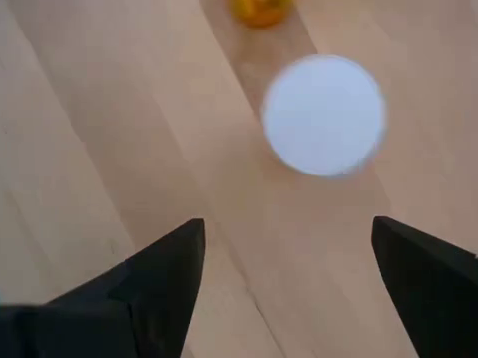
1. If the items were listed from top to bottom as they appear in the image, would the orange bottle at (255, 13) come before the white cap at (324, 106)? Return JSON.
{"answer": "yes"}
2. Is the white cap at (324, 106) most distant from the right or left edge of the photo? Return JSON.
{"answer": "left"}
